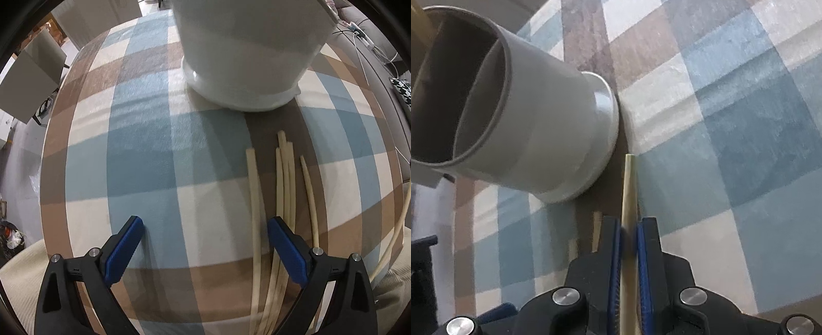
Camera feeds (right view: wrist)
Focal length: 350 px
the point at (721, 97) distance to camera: 21.3 centimeters
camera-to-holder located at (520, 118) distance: 20.2 centimeters
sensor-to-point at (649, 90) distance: 25.8 centimeters
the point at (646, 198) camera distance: 23.4 centimeters
